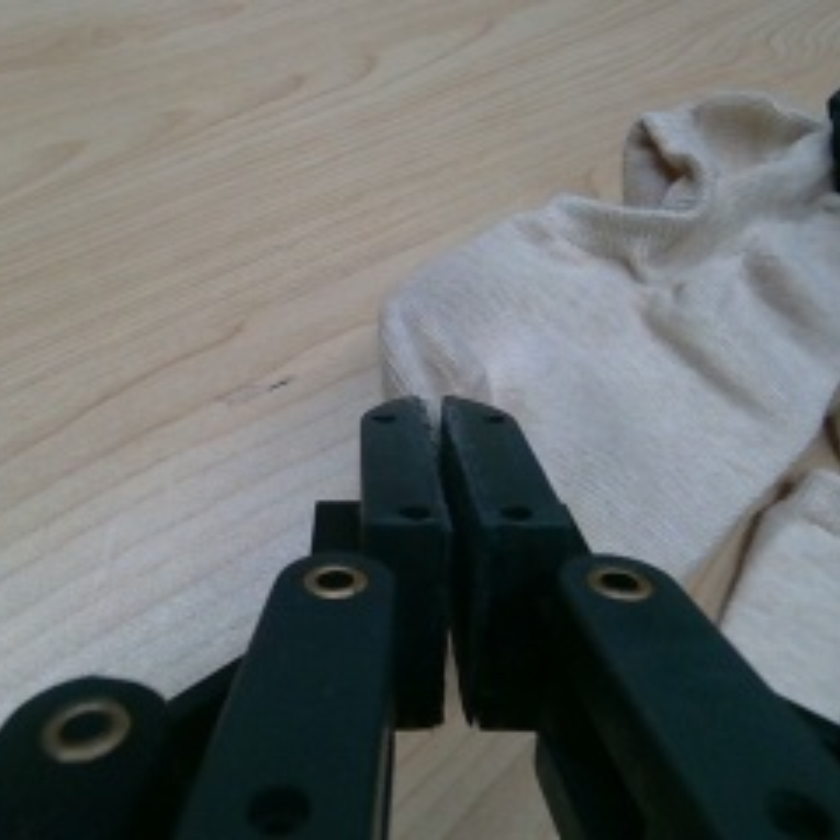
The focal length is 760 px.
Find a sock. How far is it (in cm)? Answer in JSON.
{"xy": [652, 323], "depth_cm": 15.2}
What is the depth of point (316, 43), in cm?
28.7
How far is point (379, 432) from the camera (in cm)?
9.8
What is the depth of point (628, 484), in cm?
12.0
